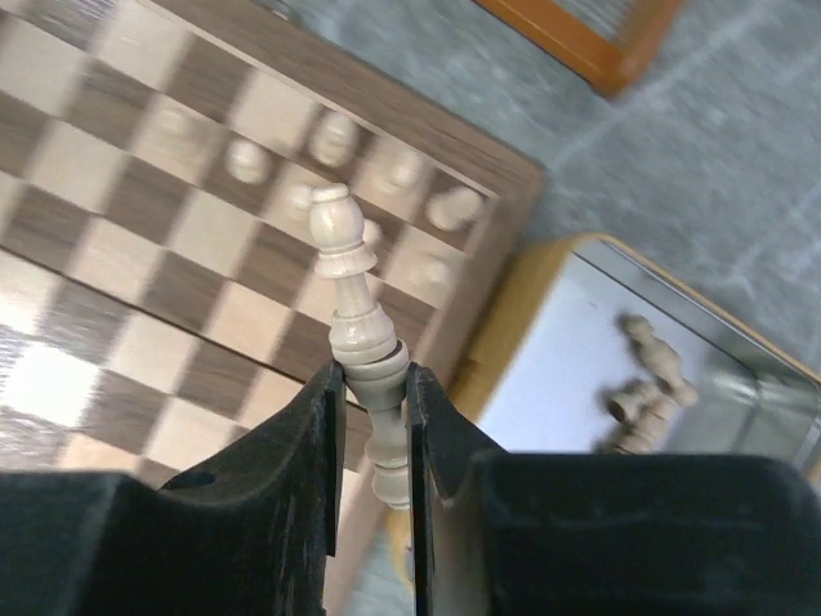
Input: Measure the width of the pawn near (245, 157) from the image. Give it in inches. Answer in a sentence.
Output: Width-wise, the pawn near (245, 157) comes in at 0.7in.
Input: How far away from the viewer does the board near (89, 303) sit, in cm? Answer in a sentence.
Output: The range from the camera to the board near (89, 303) is 23.8cm.
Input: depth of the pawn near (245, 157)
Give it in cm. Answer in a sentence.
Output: Seen from the camera, the pawn near (245, 157) lies at a depth of 24.2cm.
